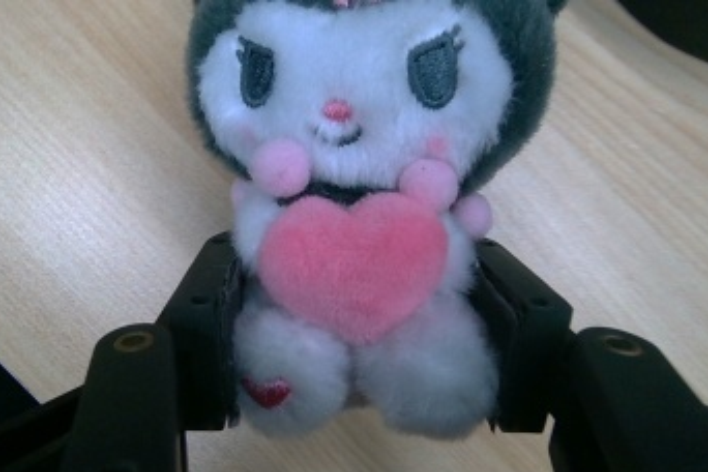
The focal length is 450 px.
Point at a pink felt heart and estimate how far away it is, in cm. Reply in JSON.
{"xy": [352, 261], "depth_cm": 6.3}
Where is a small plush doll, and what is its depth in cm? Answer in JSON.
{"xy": [369, 100], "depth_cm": 6.8}
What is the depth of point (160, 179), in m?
0.146
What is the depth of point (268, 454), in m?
0.145
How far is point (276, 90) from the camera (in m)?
0.072
